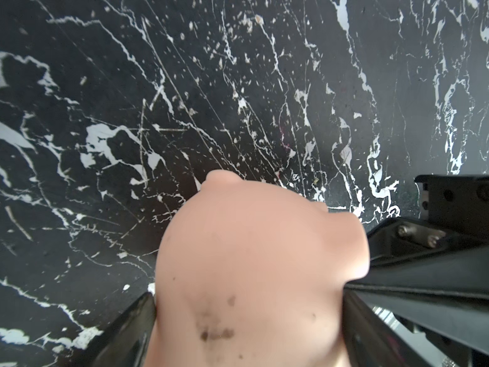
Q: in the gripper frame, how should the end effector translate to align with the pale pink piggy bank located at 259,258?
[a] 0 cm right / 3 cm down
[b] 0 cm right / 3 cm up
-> [b]
